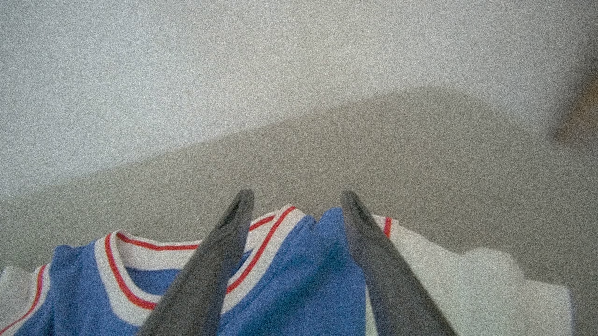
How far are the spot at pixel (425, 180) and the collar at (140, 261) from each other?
The Euclidean distance from the spot at pixel (425, 180) to the collar at (140, 261) measures 0.254 meters.

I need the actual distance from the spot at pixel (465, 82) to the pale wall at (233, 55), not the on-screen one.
The distance of the spot at pixel (465, 82) from the pale wall at (233, 55) is about 0.479 meters.

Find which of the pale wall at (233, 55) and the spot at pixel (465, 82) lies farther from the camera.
Of the pale wall at (233, 55) and the spot at pixel (465, 82), the one sitting further away is the spot at pixel (465, 82).

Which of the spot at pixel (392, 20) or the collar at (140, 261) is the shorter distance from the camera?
Comparing how far the spot at pixel (392, 20) and the collar at (140, 261) are from the camera, the nearer is the collar at (140, 261).

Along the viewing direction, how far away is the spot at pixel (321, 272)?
The range from the camera to the spot at pixel (321, 272) is 0.144 meters.

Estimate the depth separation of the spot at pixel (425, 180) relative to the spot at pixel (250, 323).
The difference in camera distance, the spot at pixel (425, 180) minus the spot at pixel (250, 323), is 0.075 meters.

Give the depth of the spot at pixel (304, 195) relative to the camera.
The range from the camera to the spot at pixel (304, 195) is 0.215 meters.

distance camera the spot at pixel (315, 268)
The distance between the camera and the spot at pixel (315, 268) comes out to 0.144 meters.

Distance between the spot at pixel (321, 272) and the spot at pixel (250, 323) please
A string stretched from the spot at pixel (321, 272) to the spot at pixel (250, 323) would measure 0.049 meters.

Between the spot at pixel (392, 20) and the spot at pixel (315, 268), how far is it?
A string stretched from the spot at pixel (315, 268) to the spot at pixel (392, 20) would measure 0.428 meters.

